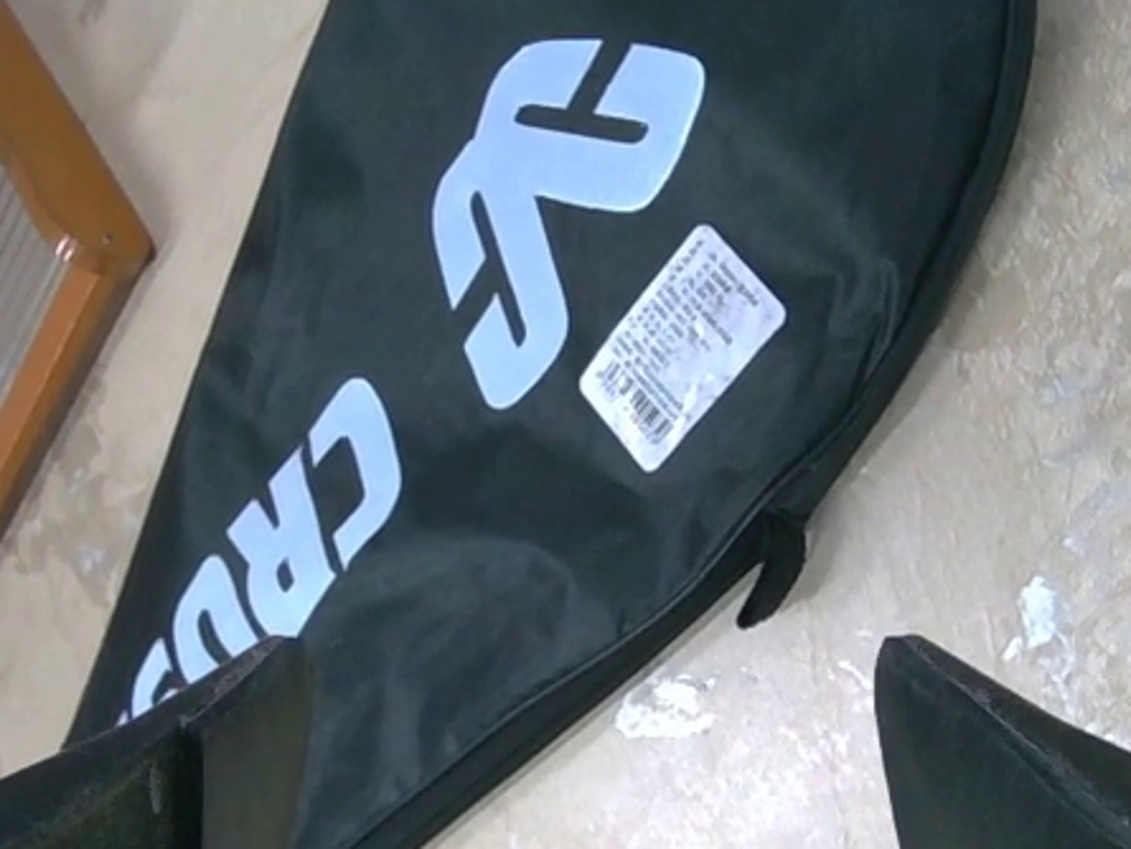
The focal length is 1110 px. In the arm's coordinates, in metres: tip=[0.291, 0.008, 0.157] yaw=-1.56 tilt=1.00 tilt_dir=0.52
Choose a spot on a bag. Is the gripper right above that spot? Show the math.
Bag: at (641, 151)
Spot straight below the gripper: (968, 570)
Offset right in the picture: about -0.076 m
Offset up in the picture: about 0.106 m
Picture right, in the arm's axes = (cos(yaw), sin(yaw)) = (cos(-1.56), sin(-1.56)) = (0.011, -1.000)
Picture up, in the arm's axes = (-sin(yaw), cos(yaw)) = (1.000, 0.011)
Move = offset right * picture right + offset up * picture up = -0.076 * (0.011, -1.000) + 0.106 * (1.000, 0.011) = (0.105, 0.077) m
Target = tip + move = (0.291, 0.008) + (0.105, 0.077) = (0.396, 0.085) m
Length of the move = sqrt(0.105^2 + 0.077^2) = 0.130 m
Lined up (within 0.02 m)? 0.130 >= 0.02, so no
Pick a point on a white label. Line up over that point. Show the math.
White label: at (684, 341)
Spot straight below the gripper: (968, 570)
Offset right in the picture: about -0.066 m
Offset up in the picture: about 0.058 m
Picture right, in the arm's axes = (cos(yaw), sin(yaw)) = (cos(-1.56), sin(-1.56)) = (0.011, -1.000)
Picture up, in the arm's axes = (-sin(yaw), cos(yaw)) = (1.000, 0.011)
Move = offset right * picture right + offset up * picture up = -0.066 * (0.011, -1.000) + 0.058 * (1.000, 0.011) = (0.057, 0.067) m
Target = tip + move = (0.291, 0.008) + (0.057, 0.067) = (0.348, 0.075) m
Length of the move = sqrt(0.057^2 + 0.067^2) = 0.088 m
Lined up before moving (within 0.02 m)? 0.088 >= 0.02, so no
